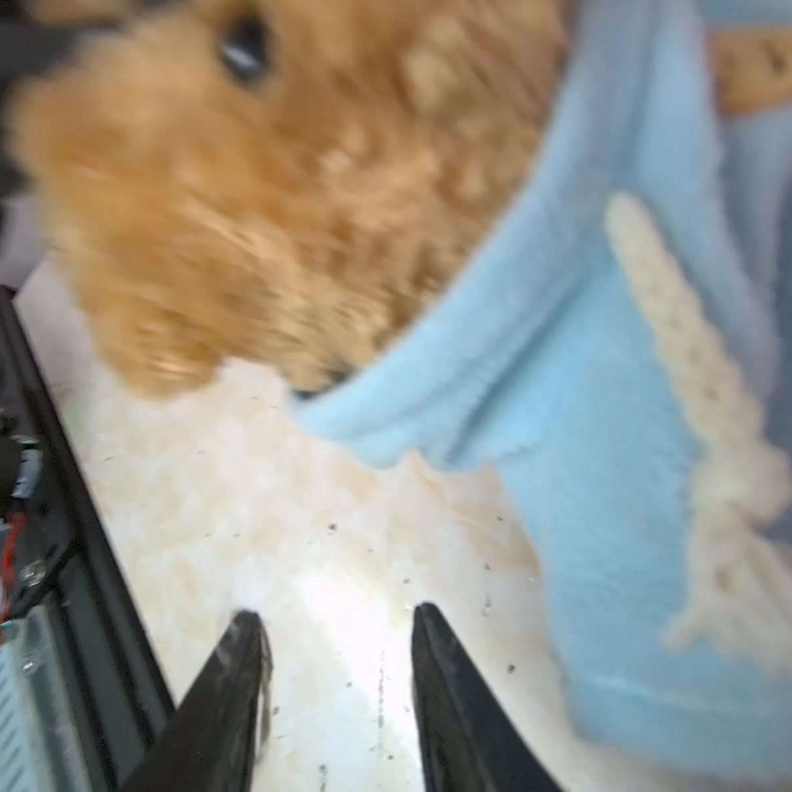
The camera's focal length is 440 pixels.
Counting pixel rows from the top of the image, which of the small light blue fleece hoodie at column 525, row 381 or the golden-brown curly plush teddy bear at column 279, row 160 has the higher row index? the small light blue fleece hoodie
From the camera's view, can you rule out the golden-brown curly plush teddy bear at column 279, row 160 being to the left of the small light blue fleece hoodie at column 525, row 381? no
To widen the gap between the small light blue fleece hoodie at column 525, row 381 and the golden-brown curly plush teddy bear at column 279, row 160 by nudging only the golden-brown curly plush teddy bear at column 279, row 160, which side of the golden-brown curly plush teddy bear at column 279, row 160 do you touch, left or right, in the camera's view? right
